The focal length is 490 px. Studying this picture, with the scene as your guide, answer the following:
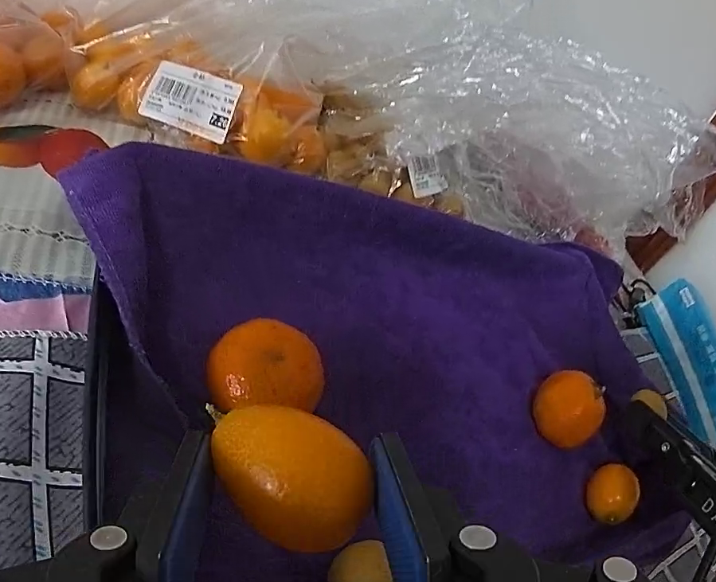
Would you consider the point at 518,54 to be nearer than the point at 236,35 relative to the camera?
No

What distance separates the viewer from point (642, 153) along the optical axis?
0.26 metres

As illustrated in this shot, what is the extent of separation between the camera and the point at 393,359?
0.757 feet

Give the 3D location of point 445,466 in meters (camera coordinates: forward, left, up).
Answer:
(0.204, -0.040, -0.076)

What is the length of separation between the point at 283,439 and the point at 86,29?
269 mm

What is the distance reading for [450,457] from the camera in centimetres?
20.9

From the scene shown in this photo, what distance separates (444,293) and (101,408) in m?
0.20

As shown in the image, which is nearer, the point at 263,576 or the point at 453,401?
the point at 263,576

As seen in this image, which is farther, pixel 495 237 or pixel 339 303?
pixel 495 237

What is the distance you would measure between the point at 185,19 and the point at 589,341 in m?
0.33

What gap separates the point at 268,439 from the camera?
0.10m

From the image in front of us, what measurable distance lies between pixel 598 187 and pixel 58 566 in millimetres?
379

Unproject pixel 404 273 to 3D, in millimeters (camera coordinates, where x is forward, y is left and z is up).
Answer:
(274, -26, 10)

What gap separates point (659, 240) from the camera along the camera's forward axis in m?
0.62

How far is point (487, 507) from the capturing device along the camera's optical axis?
0.20m

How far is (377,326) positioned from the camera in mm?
239

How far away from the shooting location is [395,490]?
0.09 m

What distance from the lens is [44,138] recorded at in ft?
0.70

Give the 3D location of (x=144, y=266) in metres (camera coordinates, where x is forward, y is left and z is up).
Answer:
(0.159, 0.074, 0.009)

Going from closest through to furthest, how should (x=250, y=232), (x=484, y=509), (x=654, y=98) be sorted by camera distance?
(x=484, y=509) → (x=250, y=232) → (x=654, y=98)

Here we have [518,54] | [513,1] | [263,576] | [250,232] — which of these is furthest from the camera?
[513,1]

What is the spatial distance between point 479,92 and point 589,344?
186 millimetres

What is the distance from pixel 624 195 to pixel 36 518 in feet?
1.31
